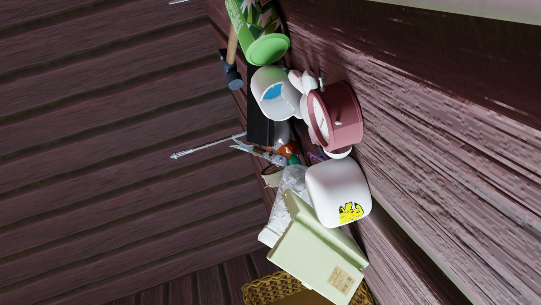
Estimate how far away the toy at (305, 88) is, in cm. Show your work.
Endpoints: (293, 69), (319, 145)
Physical size ≈ 12.4 cm
Apparent size = √((319 − 293)² + (145 − 69)²) = 80 px
Focal length ≈ 390 px
Distance = focal length × physical size ÷ apparent size = 390 × 12.4 ÷ 80 = 60.5 cm
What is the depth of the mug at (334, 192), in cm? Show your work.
Endpoints: (328, 159), (350, 222)
Physical size ≈ 9.7 cm
Apparent size = √((350 − 328)² + (222 − 159)²) = 67 px
Distance = focal length × physical size ÷ apparent size = 390 × 9.7 ÷ 67 = 56.5 cm
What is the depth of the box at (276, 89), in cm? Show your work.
Endpoints: (267, 65), (299, 118)
Physical size ≈ 11.1 cm
Apparent size = √((299 − 267)² + (118 − 65)²) = 62 px
Distance = focal length × physical size ÷ apparent size = 390 × 11.1 ÷ 62 = 69.8 cm
